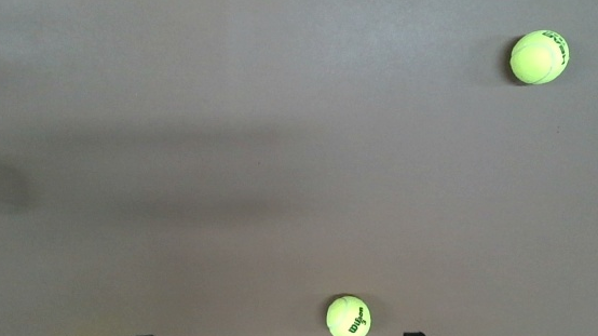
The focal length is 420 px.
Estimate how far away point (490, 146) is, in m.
0.603
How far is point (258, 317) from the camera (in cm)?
68.7
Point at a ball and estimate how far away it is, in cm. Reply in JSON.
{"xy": [539, 58], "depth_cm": 51.7}
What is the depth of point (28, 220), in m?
0.649
